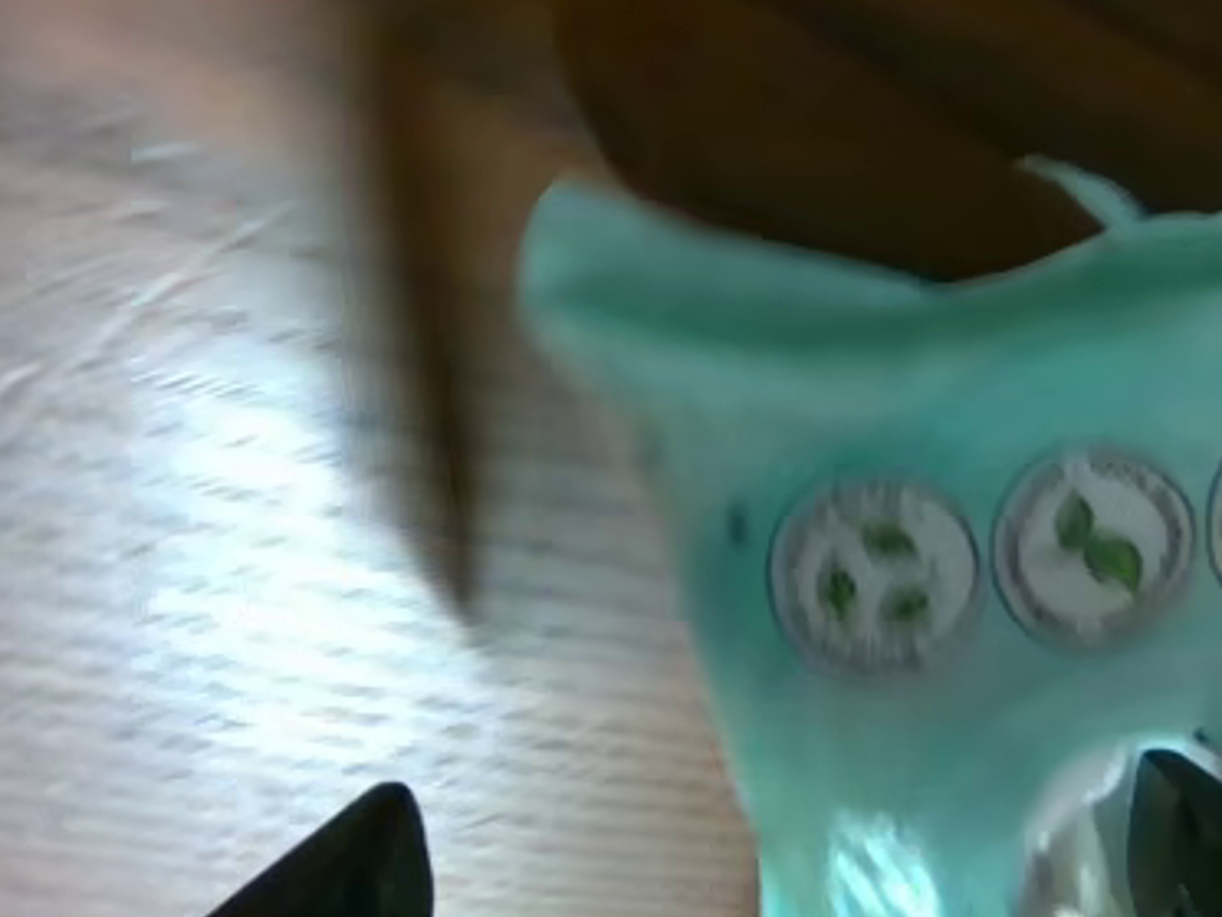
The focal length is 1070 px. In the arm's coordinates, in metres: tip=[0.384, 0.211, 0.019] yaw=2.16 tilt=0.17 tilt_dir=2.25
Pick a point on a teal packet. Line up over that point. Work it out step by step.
Teal packet: pixel (1059, 511)
Going straight down, the gripper lands at: (720, 728)
Error right in the picture ≈ 0.032 m
Error up in the picture ≈ 0.026 m
Picture right, in the arm's axes = (cos(yaw), sin(yaw)) = (cos(2.16), sin(2.16)) = (-0.556, 0.831)
Picture up, in the arm's axes = (-sin(yaw), cos(yaw)) = (-0.831, -0.556)
Move = error right × picture right + error up × picture up = 0.032 × (-0.556, 0.831) + 0.026 × (-0.831, -0.556) = (-0.039, 0.012) m
Target = tip + move = (0.384, 0.211) + (-0.039, 0.012) = (0.345, 0.223) m
Length of the move = √((-0.039)² + 0.012²) = 0.041 m
Lined up before moving (within 0.02 m)? 0.041 ≥ 0.02, so no
